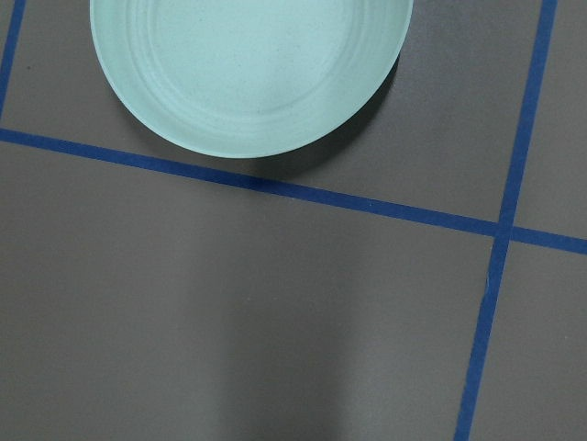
How far away does the spot at pixel 120,291 sit from the point where this was shot?
[1] 95.6cm
[2] 32.7cm
[3] 55.9cm
Answer:
2
In this picture, how far from the camera is the spot at pixel 559,59?
[1] 18.7cm
[2] 29.2cm
Answer:
2
Estimate how far from the lens the spot at pixel 190,336 is.
[1] 32.0cm
[2] 63.3cm
Answer:
1
